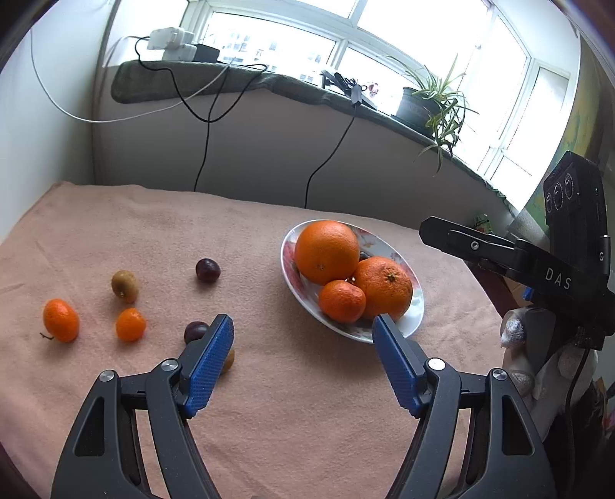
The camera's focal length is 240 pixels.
Query: If the image is turned a quarter turn counterclockwise, does the small mandarin near 341,300 end up higher or lower than the kiwi?
Result: Higher.
Query: If you push the floral white plate near 413,319 toward the centre of the photo, on which side of it are you, left or right?
Result: Right.
Query: Suppose the camera faces due south. Is the small mandarin near 341,300 on the west or east side of the kiwi?
Result: West.
